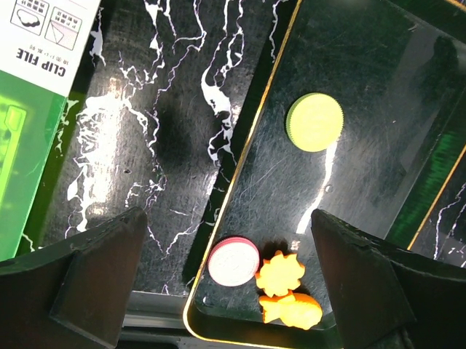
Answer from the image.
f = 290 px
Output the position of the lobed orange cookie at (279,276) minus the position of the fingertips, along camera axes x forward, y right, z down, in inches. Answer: (3.8, 1.6, 2.6)
